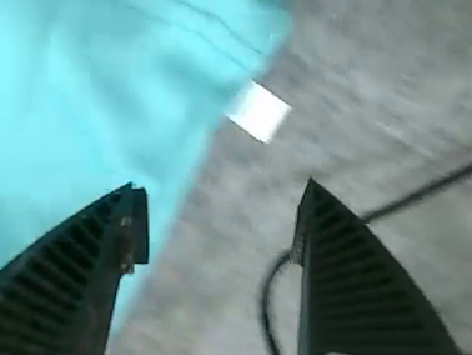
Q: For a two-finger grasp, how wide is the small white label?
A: 1.7 cm
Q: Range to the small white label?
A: 18.6 cm
